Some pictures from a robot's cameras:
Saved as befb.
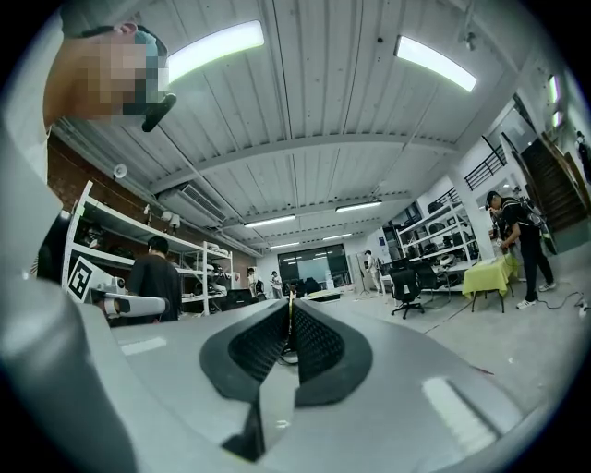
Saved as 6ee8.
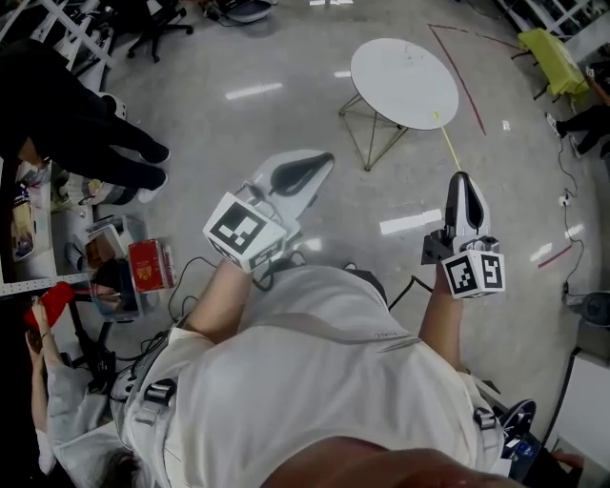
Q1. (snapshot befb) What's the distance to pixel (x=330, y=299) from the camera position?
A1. 1.95 m

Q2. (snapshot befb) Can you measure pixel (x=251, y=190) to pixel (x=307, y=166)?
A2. 1.17 m

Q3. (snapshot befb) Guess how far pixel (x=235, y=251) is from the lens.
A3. 4.64 m

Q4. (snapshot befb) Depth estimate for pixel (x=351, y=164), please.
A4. 2.35 m

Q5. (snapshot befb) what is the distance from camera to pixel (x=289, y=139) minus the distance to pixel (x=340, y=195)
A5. -1.62 m

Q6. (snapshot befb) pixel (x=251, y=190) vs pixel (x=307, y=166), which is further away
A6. pixel (x=251, y=190)

